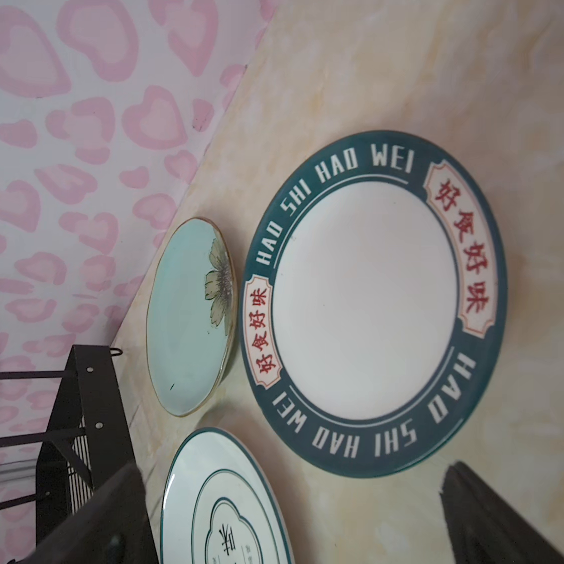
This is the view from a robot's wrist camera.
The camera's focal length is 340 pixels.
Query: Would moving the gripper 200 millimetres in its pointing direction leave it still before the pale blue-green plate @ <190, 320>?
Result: yes
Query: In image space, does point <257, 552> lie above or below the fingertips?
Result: below
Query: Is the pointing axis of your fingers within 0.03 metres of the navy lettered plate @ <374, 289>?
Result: no
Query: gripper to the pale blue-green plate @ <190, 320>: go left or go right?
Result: left
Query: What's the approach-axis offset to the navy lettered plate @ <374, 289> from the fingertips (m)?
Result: 0.145 metres
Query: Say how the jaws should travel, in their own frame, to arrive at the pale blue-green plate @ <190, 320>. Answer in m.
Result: left: 0.119 metres, down: 0.117 metres and forward: 0.277 metres
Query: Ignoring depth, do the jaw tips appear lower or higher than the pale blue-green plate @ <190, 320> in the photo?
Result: lower
